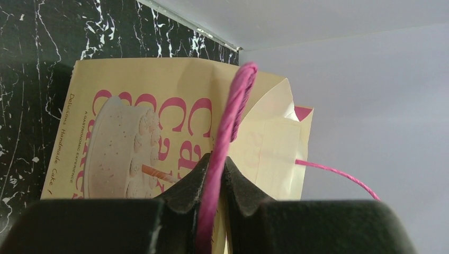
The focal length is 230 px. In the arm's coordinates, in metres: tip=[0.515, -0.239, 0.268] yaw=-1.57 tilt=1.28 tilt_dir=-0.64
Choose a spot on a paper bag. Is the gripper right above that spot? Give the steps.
Paper bag: at (142, 110)
Spot straight below the gripper: (165, 154)
Gap right in the image ≈ 0.003 m
Gap up in the image ≈ 0.033 m
Image right, in the arm's axes = (cos(yaw), sin(yaw)) = (cos(-1.57), sin(-1.57)) = (0.001, -1.000)
Image up, in the arm's axes = (-sin(yaw), cos(yaw)) = (1.000, 0.001)
Move = gap right * image right + gap up * image up = 0.003 * (0.001, -1.000) + 0.033 * (1.000, 0.001) = (0.033, -0.003) m
Target = tip + move = (0.515, -0.239) + (0.033, -0.003) = (0.548, -0.242) m
Length of the move = sqrt(0.033^2 + (-0.003)^2) = 0.033 m
Lined up (within 0.02 m)? 0.033 >= 0.02, so no
